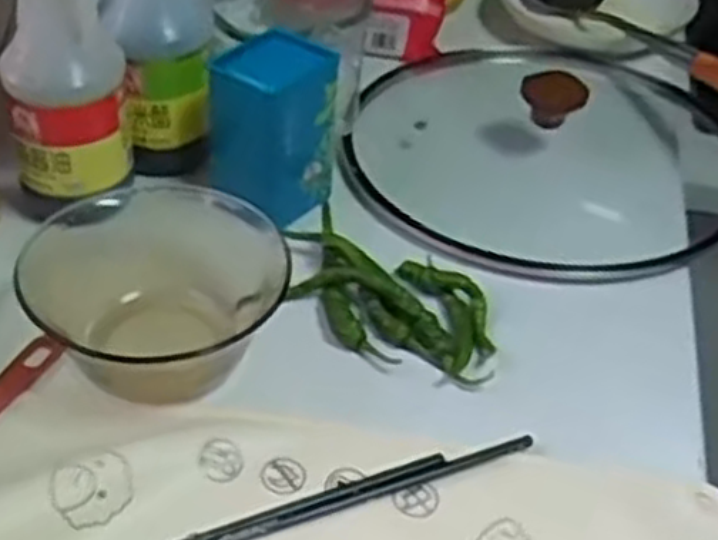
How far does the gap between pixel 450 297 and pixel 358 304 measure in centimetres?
6.4

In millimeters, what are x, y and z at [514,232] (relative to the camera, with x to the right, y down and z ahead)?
(136, -32, 910)

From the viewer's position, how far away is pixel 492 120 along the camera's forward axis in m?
0.908

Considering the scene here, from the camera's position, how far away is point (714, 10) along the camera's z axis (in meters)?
1.287

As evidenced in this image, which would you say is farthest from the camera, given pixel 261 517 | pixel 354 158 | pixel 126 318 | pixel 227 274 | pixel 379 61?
pixel 379 61

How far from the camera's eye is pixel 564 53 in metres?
1.003

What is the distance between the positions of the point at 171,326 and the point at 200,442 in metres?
0.102

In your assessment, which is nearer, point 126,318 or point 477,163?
point 126,318

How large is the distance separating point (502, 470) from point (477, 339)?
10.7cm

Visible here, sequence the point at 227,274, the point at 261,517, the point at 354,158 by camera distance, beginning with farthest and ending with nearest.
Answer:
the point at 354,158 → the point at 227,274 → the point at 261,517

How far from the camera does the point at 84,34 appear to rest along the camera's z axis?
0.667 meters

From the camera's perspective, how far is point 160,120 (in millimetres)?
766

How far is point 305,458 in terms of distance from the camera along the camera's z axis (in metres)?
0.592

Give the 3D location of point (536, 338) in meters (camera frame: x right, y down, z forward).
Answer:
(0.126, 0.050, 0.740)

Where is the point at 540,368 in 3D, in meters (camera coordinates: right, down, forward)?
(0.131, 0.072, 0.747)

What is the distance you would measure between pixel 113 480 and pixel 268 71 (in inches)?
12.26

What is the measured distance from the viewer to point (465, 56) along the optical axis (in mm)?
994

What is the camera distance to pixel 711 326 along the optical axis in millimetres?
1124

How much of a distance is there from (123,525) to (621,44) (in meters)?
0.671

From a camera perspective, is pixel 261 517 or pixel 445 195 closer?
pixel 261 517

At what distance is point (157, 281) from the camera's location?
0.684m

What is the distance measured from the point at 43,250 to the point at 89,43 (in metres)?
0.143
